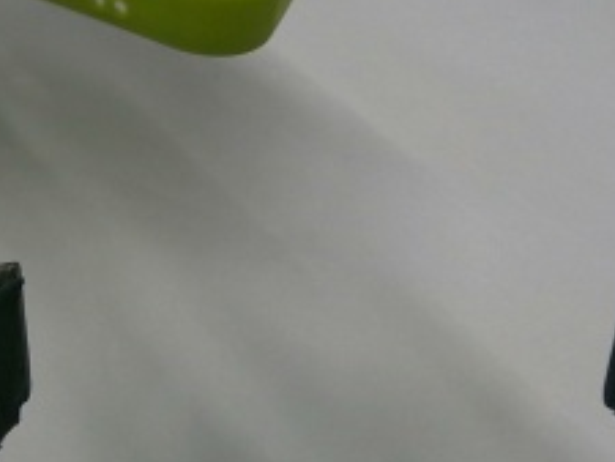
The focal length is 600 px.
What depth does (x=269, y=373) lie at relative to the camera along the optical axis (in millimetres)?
163

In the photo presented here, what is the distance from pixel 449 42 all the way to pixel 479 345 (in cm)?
15.7

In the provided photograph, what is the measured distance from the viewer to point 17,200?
7.09 inches

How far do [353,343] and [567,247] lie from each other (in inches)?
3.56

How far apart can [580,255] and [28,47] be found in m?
0.218

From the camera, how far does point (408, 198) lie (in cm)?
21.4

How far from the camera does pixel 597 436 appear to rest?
0.171 metres

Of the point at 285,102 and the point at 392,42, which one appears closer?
the point at 285,102

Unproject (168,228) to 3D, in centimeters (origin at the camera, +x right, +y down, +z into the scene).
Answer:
(-4.4, -0.1, 18.6)

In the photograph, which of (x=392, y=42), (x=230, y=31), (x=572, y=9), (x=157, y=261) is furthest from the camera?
(x=572, y=9)

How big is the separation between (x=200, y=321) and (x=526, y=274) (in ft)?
0.357

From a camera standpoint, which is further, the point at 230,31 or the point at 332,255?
the point at 332,255

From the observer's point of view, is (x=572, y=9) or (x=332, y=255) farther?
(x=572, y=9)

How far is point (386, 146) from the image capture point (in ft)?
0.749

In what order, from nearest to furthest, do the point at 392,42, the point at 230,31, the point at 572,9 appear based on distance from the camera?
the point at 230,31 < the point at 392,42 < the point at 572,9

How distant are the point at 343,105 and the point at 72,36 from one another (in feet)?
0.368

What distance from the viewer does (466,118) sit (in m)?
0.248

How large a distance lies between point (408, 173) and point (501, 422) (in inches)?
3.64

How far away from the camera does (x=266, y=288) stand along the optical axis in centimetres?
17.9

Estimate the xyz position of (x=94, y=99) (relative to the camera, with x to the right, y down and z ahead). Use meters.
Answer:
(-0.079, -0.048, 0.214)

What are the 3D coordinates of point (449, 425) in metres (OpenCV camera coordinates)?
(0.038, 0.053, 0.165)

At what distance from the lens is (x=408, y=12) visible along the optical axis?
290mm

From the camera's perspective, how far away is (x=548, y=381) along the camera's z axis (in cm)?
17.9
